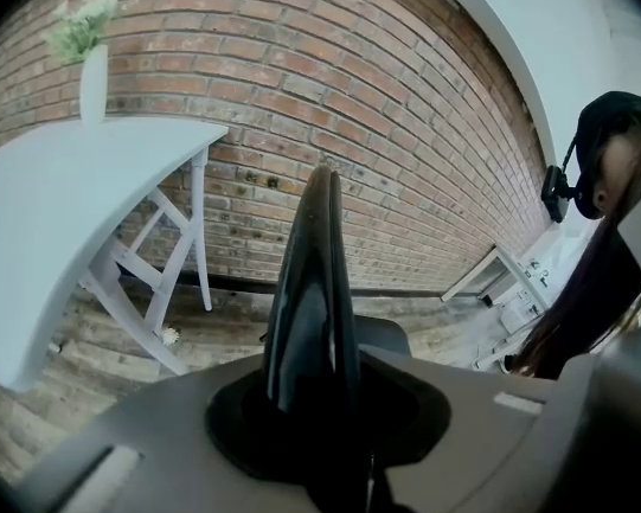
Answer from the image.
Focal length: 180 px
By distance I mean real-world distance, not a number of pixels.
From the point at <211, 275> to the point at <228, 353> it is 0.380 m.
From the point at <450, 271> to the point at <398, 332> it is 1.111 m.
From the point at <265, 230> to the point at <472, 325> it is 2.146 m.
